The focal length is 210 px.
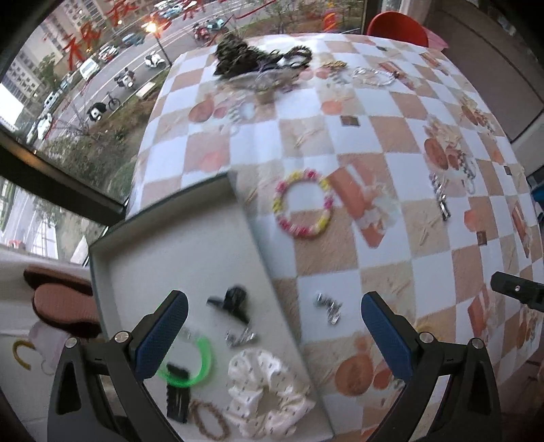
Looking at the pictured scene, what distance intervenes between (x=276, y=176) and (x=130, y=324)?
18.1 centimetres

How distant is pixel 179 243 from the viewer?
0.154 metres

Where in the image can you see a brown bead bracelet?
(209, 420)

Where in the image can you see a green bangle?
[201,360]

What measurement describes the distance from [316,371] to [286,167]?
0.163 m

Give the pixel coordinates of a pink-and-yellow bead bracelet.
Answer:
(304, 204)

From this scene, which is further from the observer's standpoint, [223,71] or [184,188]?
[223,71]

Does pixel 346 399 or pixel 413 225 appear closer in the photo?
pixel 346 399

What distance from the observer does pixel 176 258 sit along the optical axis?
15.1 centimetres

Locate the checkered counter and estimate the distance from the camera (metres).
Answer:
(391,143), 0.168 metres

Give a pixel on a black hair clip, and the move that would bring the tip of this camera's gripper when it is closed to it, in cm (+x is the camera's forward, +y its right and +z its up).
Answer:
(235, 301), offset (1.0, -2.7, -1.4)

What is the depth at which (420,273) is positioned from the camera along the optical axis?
0.138 m

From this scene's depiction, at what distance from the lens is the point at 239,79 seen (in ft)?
0.670

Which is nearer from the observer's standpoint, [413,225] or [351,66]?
[413,225]

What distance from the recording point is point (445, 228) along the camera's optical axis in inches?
5.67

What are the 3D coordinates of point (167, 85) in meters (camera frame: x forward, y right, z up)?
(0.216, -0.154, 0.211)

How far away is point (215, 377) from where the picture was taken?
0.414 feet

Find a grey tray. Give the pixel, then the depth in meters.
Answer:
[143,258], 0.153 meters

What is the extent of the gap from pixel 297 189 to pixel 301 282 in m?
0.071

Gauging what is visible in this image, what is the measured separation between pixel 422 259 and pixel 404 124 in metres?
0.144

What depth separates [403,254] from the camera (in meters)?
0.144

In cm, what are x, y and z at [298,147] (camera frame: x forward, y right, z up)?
(17.3, 2.1, 7.5)

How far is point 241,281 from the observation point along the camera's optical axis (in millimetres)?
149
